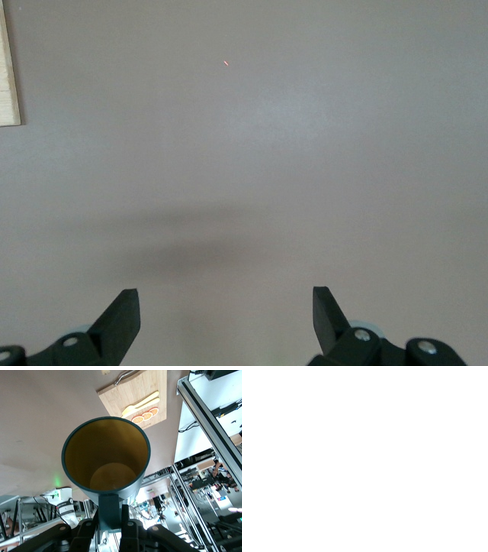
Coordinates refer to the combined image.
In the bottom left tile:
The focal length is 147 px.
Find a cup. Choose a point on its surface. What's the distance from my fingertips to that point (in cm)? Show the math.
Where the fingertips would meet: at (112, 518), depth ≈ 16.4 cm
Cup: at (106, 457), depth ≈ 21.0 cm
Forward = object depth - fingertip depth = 21.0 - 16.4 = 4.6 cm
Right of the fingertips ≈ -1.2 cm
Down from the fingertips ≈ -7.0 cm
Straight-line distance = √(forward² + right² + down²) = √(4.6² + (-1.2)² + (-7.0)²) = 8.5 cm
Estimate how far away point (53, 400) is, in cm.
46.1
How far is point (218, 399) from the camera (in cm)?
78.8
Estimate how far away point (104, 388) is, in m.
0.48
